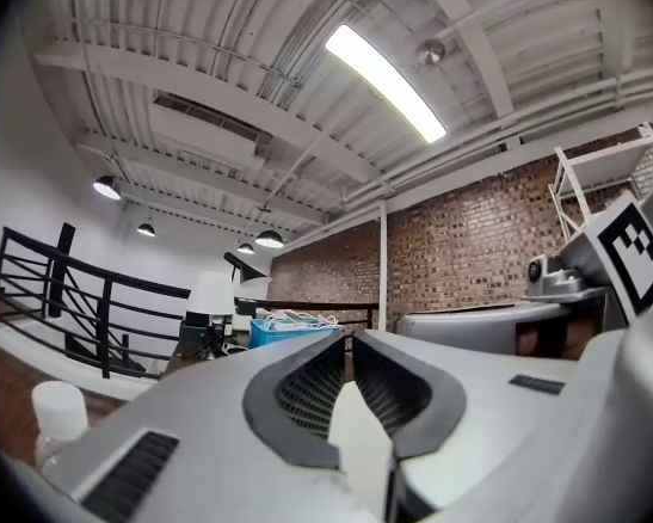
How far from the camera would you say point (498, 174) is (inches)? About 52.1 inches.
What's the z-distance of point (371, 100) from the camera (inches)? About 52.4 inches.
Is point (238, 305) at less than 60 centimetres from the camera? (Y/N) N
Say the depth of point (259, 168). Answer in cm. 209.5 centimetres.
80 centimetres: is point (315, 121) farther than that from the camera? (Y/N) Y
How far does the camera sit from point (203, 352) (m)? Estimated at 0.619 metres.
